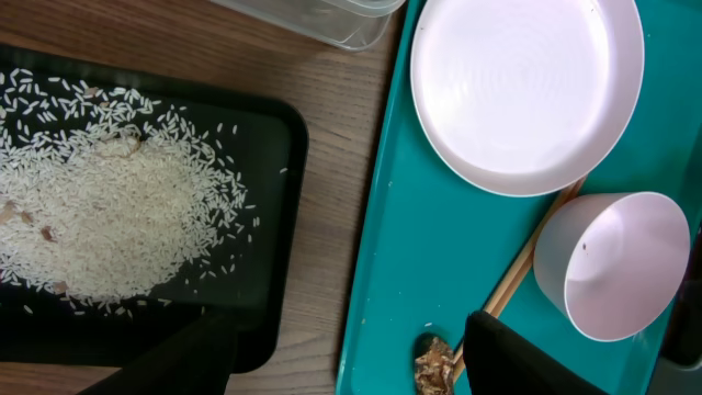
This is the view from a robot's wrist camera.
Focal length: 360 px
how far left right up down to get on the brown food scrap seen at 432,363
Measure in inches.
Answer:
right by 2.6, down by 7.1
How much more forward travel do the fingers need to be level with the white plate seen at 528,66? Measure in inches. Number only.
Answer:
8.8
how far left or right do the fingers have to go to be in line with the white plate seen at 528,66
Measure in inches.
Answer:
right by 5.4
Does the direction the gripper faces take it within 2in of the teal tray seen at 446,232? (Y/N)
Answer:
N
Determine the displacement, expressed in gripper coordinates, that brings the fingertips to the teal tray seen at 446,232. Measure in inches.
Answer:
right by 3.1, down by 3.2, forward by 7.1
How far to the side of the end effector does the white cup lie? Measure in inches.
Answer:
right by 9.1
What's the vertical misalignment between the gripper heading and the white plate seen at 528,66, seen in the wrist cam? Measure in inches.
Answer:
up by 1.7
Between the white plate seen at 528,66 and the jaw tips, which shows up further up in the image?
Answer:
the white plate seen at 528,66
